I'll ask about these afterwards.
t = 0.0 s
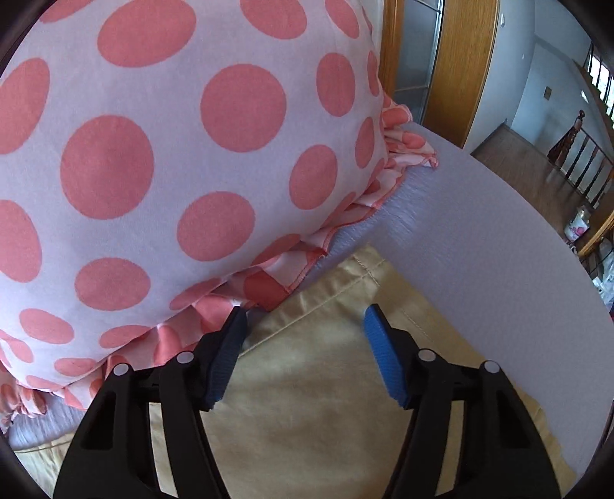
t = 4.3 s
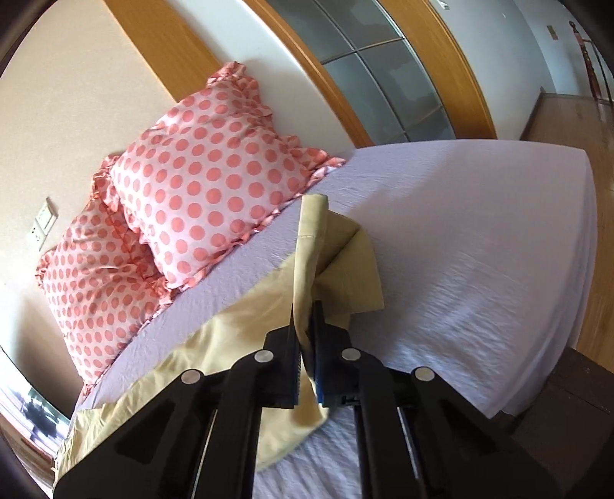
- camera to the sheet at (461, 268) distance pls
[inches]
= 4.8
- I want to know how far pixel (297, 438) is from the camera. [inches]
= 3.7
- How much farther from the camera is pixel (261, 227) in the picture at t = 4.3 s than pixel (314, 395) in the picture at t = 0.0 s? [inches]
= 12.5
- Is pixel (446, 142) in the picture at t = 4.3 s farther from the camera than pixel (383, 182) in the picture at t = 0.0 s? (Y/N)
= Y.
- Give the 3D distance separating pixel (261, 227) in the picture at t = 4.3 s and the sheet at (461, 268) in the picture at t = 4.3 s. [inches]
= 13.8
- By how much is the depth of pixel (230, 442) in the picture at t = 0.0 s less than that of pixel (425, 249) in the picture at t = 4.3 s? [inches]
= 2.6
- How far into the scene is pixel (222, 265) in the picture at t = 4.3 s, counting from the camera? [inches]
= 15.7
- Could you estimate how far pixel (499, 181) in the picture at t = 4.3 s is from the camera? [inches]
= 5.9
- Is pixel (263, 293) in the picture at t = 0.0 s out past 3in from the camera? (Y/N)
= Y.
